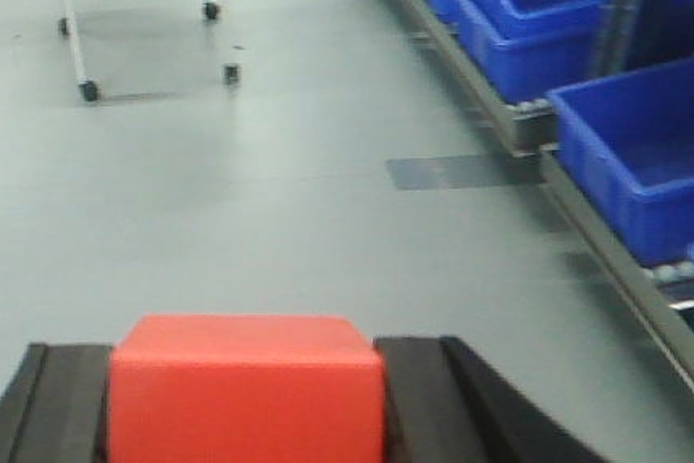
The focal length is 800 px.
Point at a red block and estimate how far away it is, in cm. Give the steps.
Position in the image: (247, 418)
Edge pixels: (108, 454), (381, 454)
Size in pixels = 381 - 108 = 273 px
Actual size: about 3.3 cm
Depth = focal length * actual size / size in pixels = 800 * 3.3 / 273 = 9.7 cm
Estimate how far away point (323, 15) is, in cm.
264.5
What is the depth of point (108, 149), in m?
2.037
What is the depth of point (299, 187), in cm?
187.7
